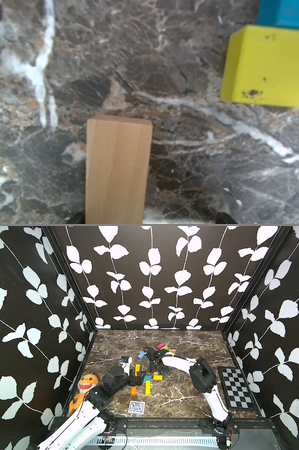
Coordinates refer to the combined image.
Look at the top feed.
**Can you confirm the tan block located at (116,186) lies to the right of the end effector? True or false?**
false

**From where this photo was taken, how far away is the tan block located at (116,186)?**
approximately 7.7 cm

